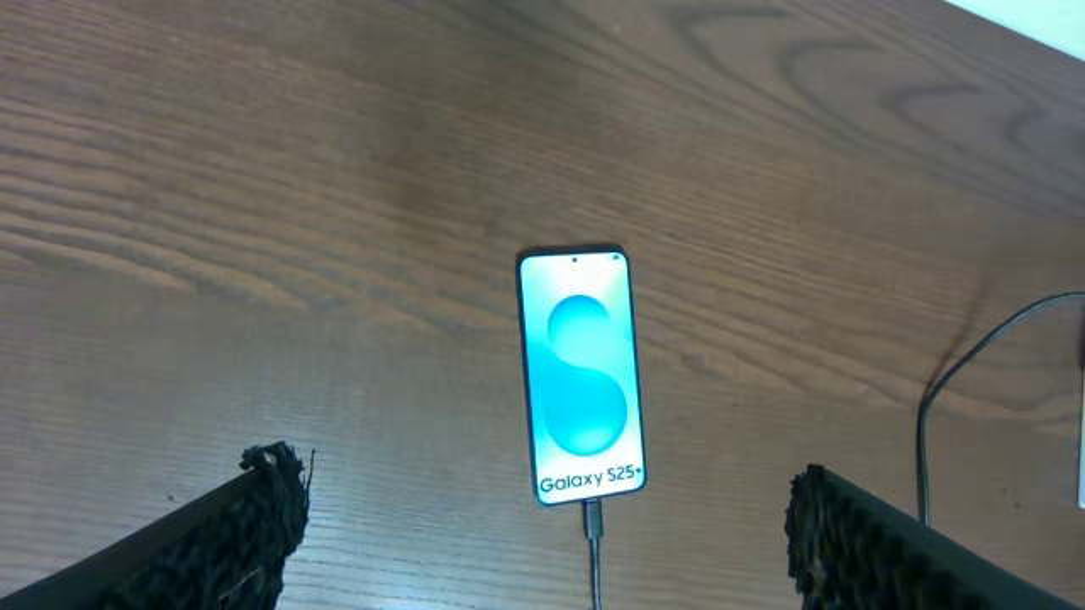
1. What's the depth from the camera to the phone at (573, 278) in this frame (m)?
Depth: 0.355 meters.
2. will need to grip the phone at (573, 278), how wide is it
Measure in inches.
Somewhere near 3.0 inches.
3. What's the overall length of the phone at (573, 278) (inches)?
Best guess, 6.3 inches.
